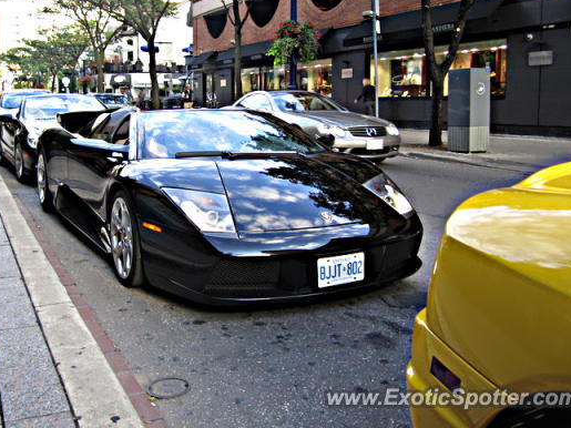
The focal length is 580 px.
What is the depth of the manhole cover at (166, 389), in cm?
284.4
